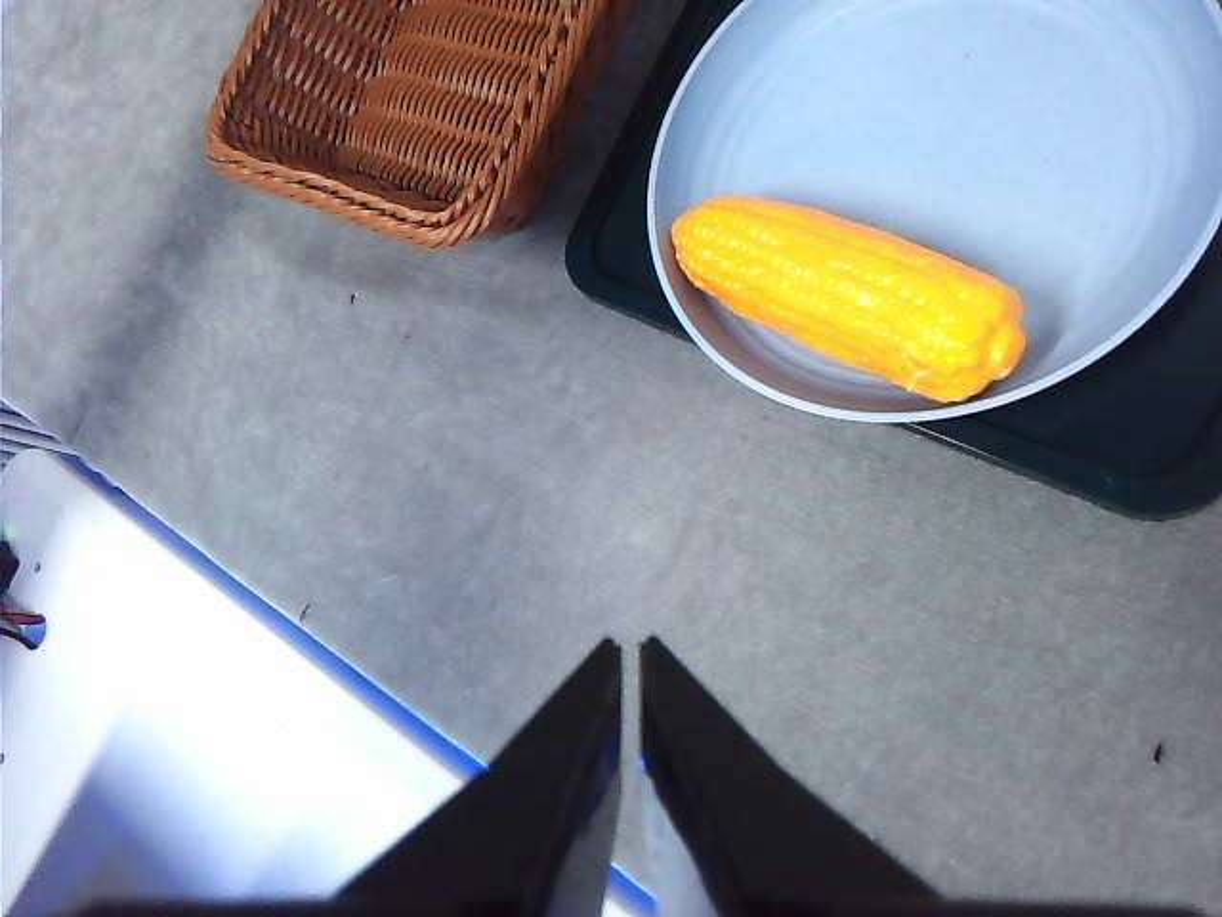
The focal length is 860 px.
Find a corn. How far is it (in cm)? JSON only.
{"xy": [854, 291], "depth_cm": 28.3}
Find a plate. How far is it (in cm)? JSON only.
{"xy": [1033, 138], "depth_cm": 31.1}
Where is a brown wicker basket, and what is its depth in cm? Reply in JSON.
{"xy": [413, 119], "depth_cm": 44.2}
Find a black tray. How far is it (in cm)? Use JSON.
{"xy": [1127, 434], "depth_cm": 28.0}
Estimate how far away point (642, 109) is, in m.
0.390
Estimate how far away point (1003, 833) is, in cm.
27.1
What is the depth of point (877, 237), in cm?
29.1
